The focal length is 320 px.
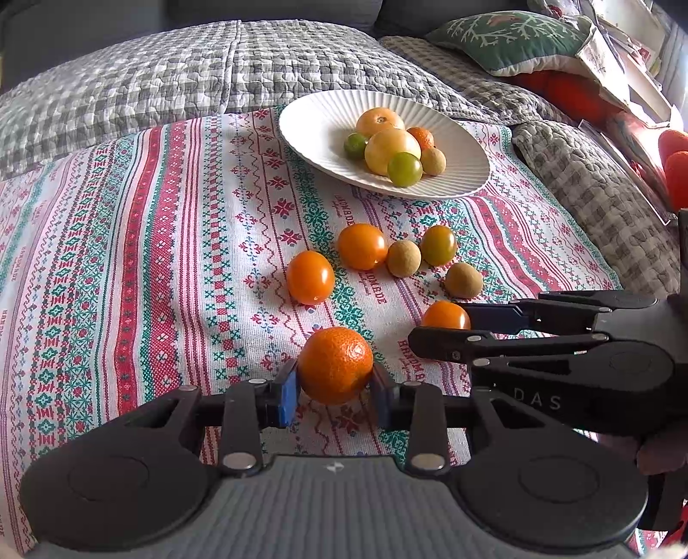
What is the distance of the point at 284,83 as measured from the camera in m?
0.329

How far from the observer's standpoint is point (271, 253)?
0.736ft

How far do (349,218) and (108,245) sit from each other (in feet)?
0.647

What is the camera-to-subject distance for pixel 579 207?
322 millimetres

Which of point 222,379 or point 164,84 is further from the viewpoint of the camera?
point 164,84

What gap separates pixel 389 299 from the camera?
0.716 feet

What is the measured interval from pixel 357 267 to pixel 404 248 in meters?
0.035

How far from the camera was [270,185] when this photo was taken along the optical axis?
10.00 inches

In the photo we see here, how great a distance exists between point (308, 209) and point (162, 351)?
5.93 inches

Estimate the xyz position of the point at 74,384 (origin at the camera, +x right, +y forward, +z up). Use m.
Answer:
(-0.162, 0.145, -0.056)

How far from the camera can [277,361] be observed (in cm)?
17.5

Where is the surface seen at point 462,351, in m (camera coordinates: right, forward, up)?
(0.063, 0.147, -0.028)

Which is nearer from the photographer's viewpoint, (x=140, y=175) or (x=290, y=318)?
(x=290, y=318)

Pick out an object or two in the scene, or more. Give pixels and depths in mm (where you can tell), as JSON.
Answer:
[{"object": "green pillow", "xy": [511, 36]}, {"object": "orange tomato", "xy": [445, 313], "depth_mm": 184}]

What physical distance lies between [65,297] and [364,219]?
24.4 cm

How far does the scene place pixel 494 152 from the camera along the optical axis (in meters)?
0.370

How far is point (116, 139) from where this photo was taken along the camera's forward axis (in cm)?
28.1
